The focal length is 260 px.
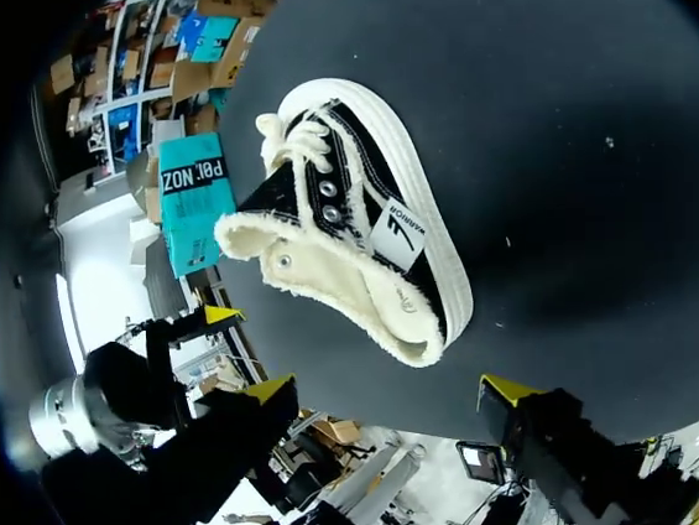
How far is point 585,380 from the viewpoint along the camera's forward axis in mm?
119

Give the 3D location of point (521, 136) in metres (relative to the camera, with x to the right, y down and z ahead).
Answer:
(0.103, -0.081, 0.122)

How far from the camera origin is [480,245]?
0.167m

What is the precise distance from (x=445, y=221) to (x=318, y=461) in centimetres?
267.3

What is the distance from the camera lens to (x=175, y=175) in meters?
0.412

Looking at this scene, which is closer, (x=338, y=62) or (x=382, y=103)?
(x=382, y=103)

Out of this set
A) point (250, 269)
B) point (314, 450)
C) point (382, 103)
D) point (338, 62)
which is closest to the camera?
point (382, 103)

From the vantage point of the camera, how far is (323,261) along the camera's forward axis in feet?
0.681

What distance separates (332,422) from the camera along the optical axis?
1.660 metres

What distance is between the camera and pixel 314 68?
0.756 feet

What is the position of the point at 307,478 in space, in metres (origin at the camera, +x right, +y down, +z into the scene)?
(-0.475, 1.966, 1.773)

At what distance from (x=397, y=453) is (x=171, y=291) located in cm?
298.7

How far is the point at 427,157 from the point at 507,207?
70mm

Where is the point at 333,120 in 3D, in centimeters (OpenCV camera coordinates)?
(-1.4, -9.9, 16.3)

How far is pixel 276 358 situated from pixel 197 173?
1.468ft

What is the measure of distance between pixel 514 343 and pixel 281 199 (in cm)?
19.1

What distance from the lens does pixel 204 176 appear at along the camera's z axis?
452 millimetres

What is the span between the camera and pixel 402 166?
0.169 meters

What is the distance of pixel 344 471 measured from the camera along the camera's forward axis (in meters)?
2.066

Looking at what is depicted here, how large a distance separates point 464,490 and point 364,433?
1050mm

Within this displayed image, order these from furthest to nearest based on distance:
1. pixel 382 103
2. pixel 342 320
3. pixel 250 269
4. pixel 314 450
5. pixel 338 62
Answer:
1. pixel 314 450
2. pixel 250 269
3. pixel 342 320
4. pixel 338 62
5. pixel 382 103

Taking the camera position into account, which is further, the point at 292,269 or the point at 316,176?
the point at 292,269
